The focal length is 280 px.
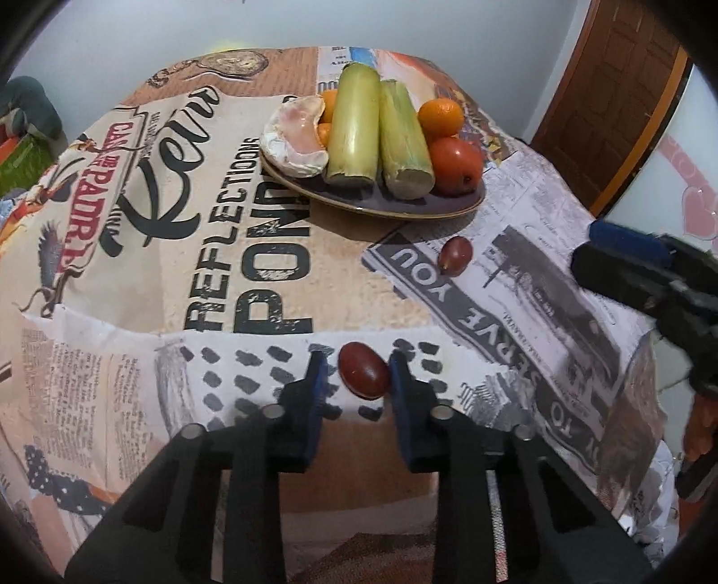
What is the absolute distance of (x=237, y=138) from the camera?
0.23m

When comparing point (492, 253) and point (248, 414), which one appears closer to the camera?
point (248, 414)

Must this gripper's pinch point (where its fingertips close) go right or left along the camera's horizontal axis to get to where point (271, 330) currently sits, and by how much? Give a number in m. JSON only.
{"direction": "left", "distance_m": 0.044}

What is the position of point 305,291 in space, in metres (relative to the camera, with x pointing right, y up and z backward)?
(-0.029, -0.001, -0.147)

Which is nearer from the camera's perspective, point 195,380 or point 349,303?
point 195,380

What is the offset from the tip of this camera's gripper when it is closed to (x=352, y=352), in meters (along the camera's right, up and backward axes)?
(-0.003, 0.007, 0.011)

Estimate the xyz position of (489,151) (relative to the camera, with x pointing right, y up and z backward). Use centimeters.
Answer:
(16.1, 17.1, -28.4)

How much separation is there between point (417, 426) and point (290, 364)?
2.73 inches

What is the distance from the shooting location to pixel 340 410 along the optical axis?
113 millimetres

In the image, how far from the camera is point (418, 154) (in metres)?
0.17

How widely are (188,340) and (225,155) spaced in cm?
17.5

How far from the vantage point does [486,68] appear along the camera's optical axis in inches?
44.27

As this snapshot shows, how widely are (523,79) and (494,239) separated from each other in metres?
1.98

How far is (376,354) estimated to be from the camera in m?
0.12

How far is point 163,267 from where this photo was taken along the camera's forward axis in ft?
0.46

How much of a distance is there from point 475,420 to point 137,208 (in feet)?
0.86

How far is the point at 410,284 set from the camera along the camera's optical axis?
6.31 inches

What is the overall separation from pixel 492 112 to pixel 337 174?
1.96m

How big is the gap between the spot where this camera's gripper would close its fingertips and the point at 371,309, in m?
0.03

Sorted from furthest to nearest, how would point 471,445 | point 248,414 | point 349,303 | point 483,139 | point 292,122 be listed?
point 483,139
point 292,122
point 349,303
point 248,414
point 471,445

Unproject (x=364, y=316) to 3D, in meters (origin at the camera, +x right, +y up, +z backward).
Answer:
(0.003, -0.014, -0.143)

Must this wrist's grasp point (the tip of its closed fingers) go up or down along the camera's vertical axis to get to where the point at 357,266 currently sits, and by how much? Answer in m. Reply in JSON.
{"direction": "up", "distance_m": 0.049}

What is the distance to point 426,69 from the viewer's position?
39.8cm

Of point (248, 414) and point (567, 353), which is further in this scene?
point (567, 353)

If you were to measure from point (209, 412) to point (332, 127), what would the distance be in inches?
7.30

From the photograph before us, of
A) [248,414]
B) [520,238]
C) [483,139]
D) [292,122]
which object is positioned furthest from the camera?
[483,139]

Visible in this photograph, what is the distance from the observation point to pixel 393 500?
90 millimetres
